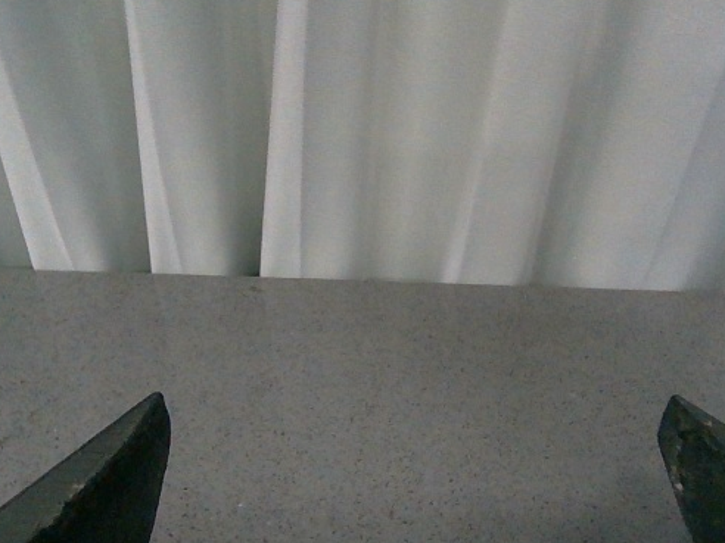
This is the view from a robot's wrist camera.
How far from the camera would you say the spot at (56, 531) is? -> roughly 6.6 cm
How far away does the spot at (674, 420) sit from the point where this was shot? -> roughly 9.7 cm
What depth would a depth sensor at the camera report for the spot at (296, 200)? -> roughly 60.6 cm
